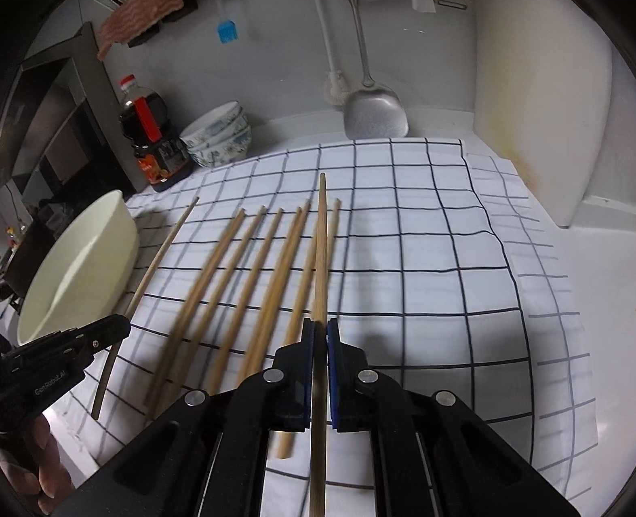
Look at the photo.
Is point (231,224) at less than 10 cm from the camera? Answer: nope
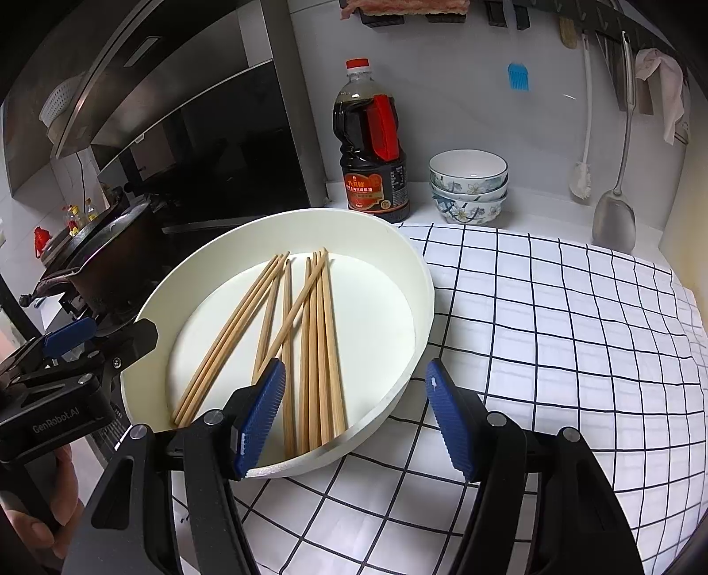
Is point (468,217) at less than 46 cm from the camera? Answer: yep
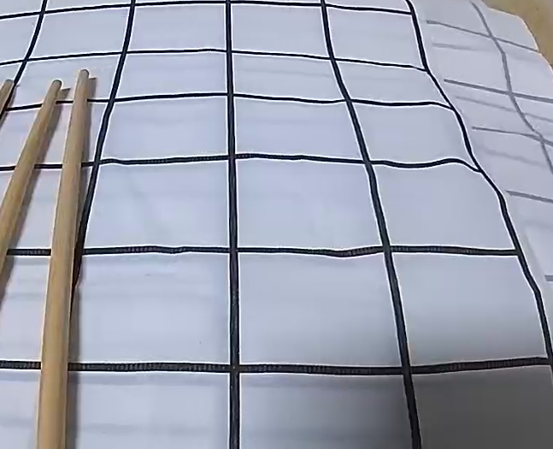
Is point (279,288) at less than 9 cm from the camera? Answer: nope
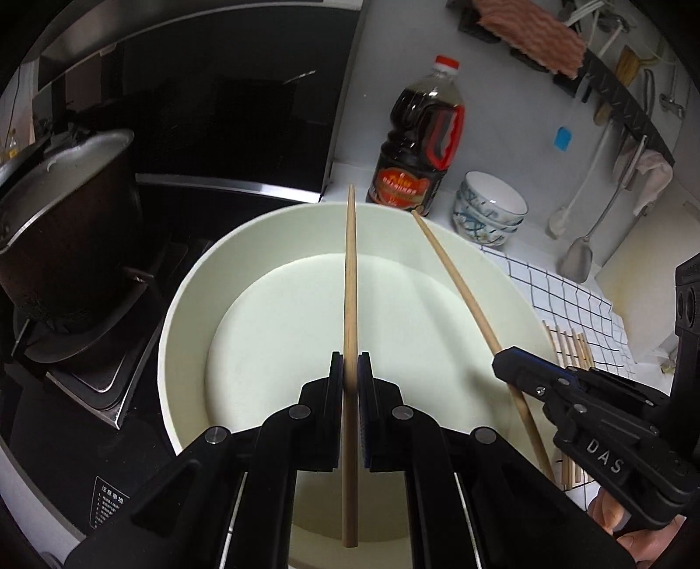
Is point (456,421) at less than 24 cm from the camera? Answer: yep
